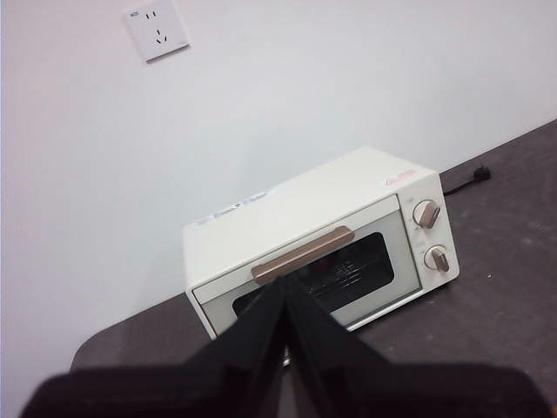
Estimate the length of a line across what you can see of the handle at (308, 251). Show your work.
Actual size ≈ 13.2 cm
Edge pixels: (254, 277), (353, 231)
Apparent size = √((353 − 254)² + (277 − 231)²) = 109 px
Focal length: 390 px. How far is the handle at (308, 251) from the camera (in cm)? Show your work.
Distance from the camera = focal length × actual size ÷ apparent size = 390 × 13.2 ÷ 109 = 47.2 cm
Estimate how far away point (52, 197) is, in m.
0.79
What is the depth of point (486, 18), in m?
0.90
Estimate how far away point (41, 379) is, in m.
0.89
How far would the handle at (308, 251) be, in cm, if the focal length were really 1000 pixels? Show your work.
Distance from the camera = focal length × actual size ÷ apparent size = 1000 × 13.2 ÷ 109 = 121.1 cm
